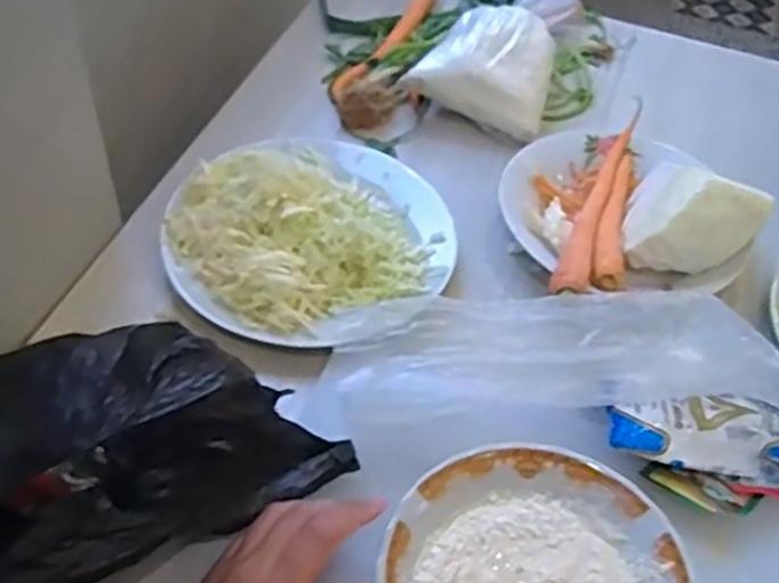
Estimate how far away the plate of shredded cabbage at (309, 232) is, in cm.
62.0
